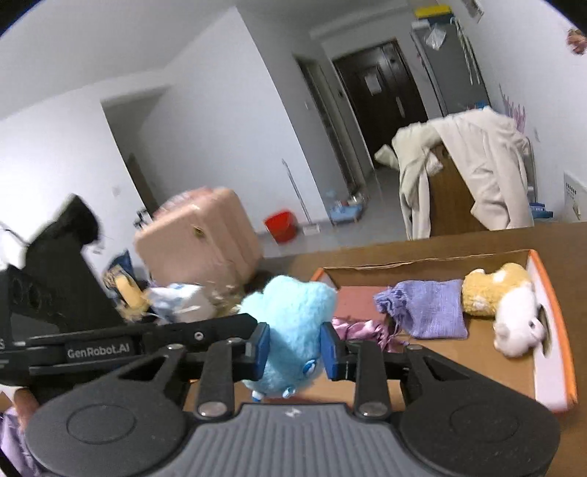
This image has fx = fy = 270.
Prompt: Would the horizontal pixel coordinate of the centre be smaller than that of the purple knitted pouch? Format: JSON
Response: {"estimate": "yes"}

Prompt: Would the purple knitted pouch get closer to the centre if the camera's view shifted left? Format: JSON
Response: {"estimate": "no"}

